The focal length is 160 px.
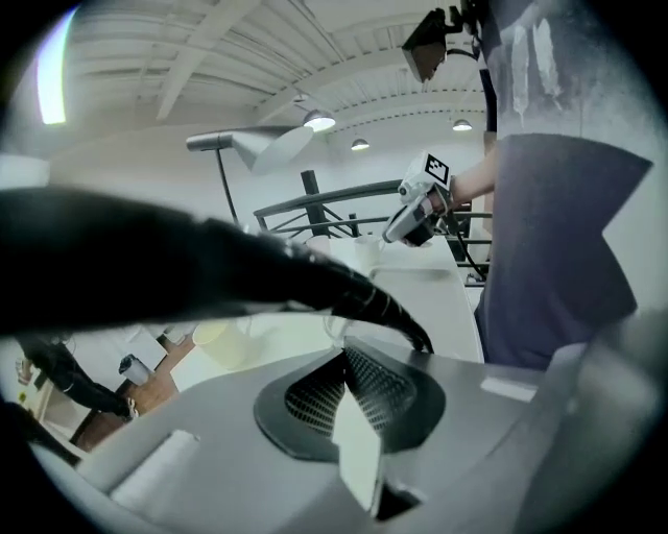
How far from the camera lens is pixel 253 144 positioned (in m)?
0.223

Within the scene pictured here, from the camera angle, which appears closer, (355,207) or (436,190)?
(436,190)

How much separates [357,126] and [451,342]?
16.989ft

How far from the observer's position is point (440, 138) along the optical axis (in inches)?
117.11

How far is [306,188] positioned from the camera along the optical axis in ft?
6.683

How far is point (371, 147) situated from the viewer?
369.8cm

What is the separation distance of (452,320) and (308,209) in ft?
6.832

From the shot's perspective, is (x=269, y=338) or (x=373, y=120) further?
(x=373, y=120)

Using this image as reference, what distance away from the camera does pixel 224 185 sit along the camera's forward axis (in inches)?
12.05

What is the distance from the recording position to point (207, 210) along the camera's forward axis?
181.4 cm

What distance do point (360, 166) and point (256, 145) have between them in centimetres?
465.8

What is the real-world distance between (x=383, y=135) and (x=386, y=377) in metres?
5.037

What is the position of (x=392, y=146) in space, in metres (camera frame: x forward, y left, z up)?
(3.516, -1.481, 3.170)

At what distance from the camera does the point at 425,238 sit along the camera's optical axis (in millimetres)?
298

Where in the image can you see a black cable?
[464, 248]

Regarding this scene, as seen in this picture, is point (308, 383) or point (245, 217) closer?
point (308, 383)

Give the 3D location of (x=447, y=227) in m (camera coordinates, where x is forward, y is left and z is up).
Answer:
(0.262, -0.209, 0.070)

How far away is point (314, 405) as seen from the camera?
74 millimetres
